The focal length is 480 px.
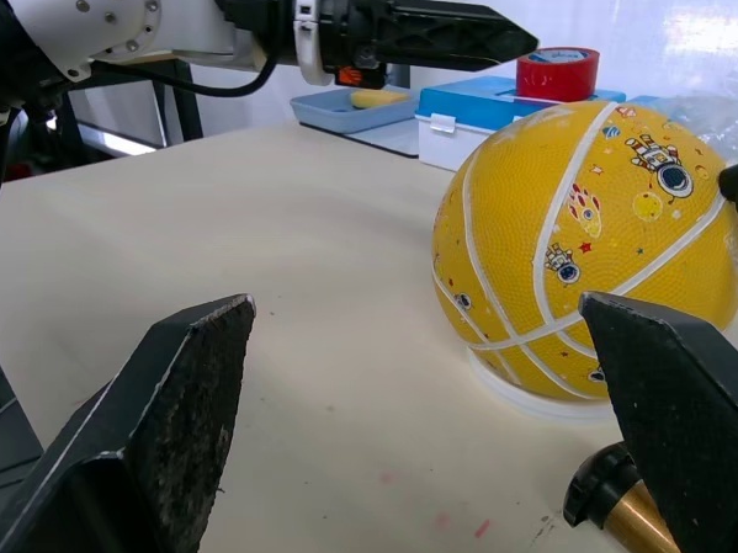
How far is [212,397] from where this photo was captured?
7.7cm

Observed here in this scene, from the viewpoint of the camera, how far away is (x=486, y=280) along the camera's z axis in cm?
22.8

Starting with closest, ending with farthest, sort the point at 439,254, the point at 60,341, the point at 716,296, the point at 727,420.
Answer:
the point at 727,420 → the point at 716,296 → the point at 439,254 → the point at 60,341

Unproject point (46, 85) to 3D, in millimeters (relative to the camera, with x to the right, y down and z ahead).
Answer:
(-166, -98, 244)

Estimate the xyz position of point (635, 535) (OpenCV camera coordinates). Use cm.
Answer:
(10.7, 10.4, 19.0)

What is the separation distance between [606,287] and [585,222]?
0.029 m

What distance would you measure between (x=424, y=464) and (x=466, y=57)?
215 mm

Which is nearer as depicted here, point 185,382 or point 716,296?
point 185,382

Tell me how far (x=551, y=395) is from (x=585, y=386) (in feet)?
0.093

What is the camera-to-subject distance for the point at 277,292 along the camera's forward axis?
385mm

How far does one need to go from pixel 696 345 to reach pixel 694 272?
16.1 centimetres

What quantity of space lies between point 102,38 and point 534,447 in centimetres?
30.3

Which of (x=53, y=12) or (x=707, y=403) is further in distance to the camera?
(x=53, y=12)

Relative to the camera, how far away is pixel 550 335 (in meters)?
0.221

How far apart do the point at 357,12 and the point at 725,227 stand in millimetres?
201

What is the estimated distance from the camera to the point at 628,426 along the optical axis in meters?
0.085

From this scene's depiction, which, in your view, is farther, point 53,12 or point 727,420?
point 53,12

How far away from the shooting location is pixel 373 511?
8.86 inches

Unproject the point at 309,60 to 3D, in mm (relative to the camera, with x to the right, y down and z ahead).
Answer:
(-32, -116, 259)

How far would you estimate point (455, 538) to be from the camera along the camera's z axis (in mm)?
213

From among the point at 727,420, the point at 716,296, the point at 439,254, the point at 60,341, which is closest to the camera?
the point at 727,420

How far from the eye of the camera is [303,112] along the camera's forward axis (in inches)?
32.38

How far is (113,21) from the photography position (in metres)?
0.233
